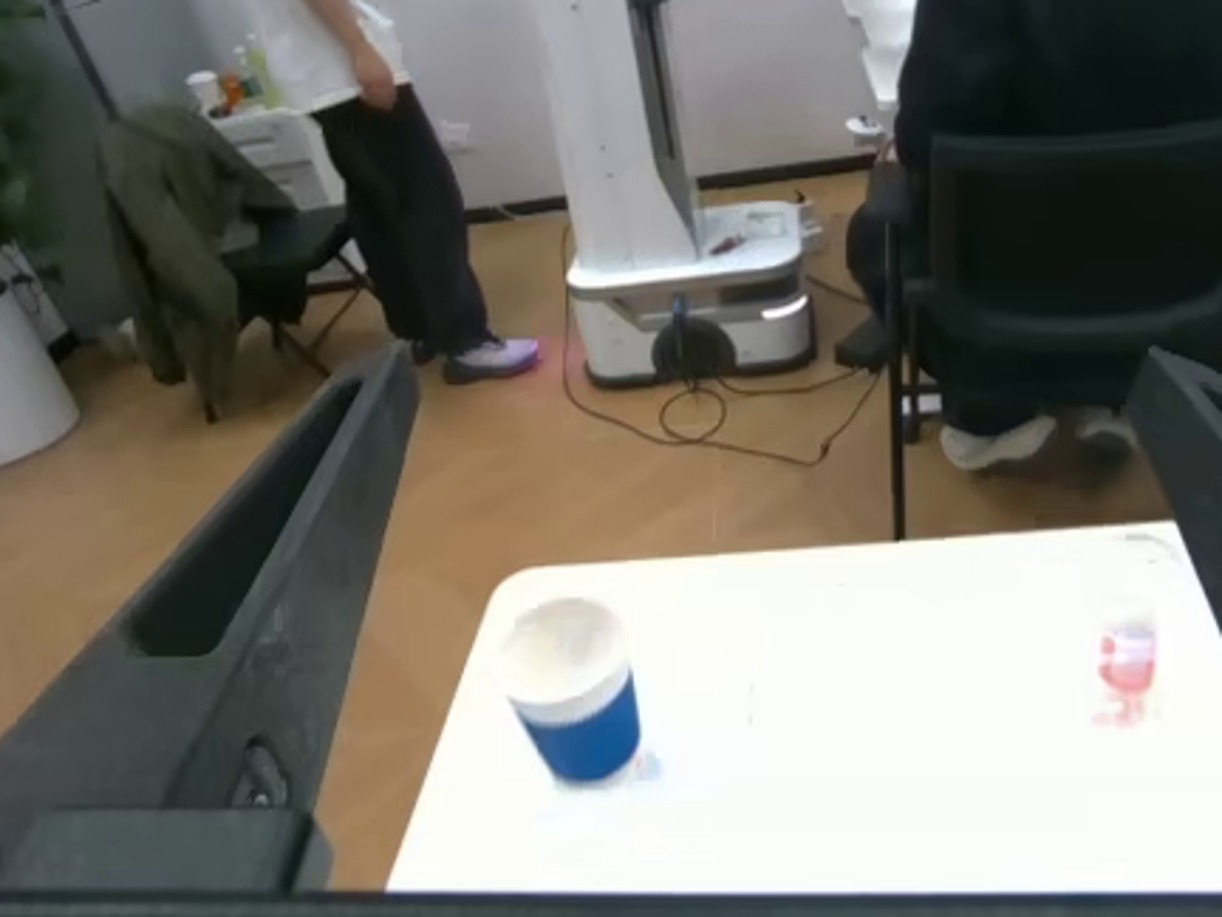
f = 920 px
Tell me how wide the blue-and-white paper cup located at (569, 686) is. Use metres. 0.063 metres
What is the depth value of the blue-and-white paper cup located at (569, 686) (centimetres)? 47.5 centimetres
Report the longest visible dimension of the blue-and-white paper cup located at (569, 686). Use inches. 3.9 inches
